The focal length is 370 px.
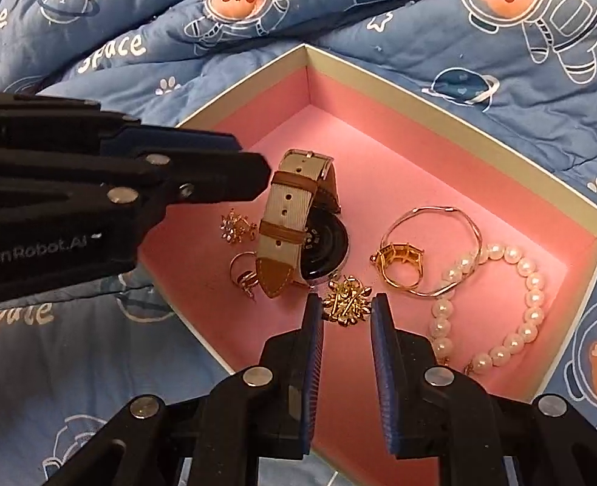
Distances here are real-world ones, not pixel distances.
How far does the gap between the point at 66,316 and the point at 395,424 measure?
0.190 m

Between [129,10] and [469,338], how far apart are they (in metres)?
0.335

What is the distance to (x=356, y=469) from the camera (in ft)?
0.451

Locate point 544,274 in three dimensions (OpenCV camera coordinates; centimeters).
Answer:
(12.7, 1.9, 16.4)

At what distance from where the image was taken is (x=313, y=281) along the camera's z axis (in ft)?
0.584

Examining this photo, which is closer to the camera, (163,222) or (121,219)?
(121,219)

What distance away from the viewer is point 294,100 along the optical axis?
231mm

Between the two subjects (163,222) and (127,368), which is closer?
(127,368)

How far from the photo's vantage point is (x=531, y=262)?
16.5 cm

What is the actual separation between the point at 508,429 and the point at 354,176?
166 mm

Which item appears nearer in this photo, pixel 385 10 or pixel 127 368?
pixel 127 368

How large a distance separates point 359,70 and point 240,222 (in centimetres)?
10.4

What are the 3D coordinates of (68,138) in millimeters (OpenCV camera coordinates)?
(-88, -36, 118)

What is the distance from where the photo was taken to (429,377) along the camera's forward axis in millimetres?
79

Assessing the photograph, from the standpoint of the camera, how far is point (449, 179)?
19.4 centimetres

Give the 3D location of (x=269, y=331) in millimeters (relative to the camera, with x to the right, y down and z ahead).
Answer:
(-14, 42, 174)

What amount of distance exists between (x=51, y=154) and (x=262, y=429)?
8.3cm

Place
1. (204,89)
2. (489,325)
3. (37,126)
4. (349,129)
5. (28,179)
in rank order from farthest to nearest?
1. (204,89)
2. (349,129)
3. (489,325)
4. (37,126)
5. (28,179)

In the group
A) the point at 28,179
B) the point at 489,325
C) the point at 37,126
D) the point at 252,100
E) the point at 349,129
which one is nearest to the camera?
the point at 28,179

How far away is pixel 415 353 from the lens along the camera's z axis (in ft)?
0.301

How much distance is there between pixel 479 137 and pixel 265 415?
15.1cm

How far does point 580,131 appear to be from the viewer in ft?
0.602

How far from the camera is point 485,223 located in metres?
0.183
